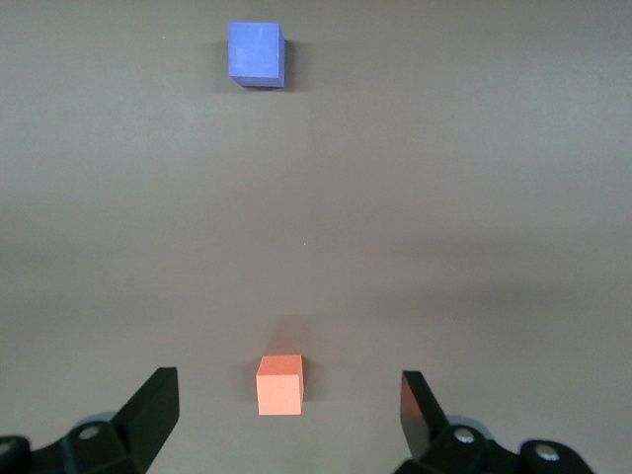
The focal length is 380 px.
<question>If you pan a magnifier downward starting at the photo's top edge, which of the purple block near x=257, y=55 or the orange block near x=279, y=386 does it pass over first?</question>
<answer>the purple block</answer>
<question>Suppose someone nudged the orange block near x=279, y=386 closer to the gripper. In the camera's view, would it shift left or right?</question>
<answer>right</answer>
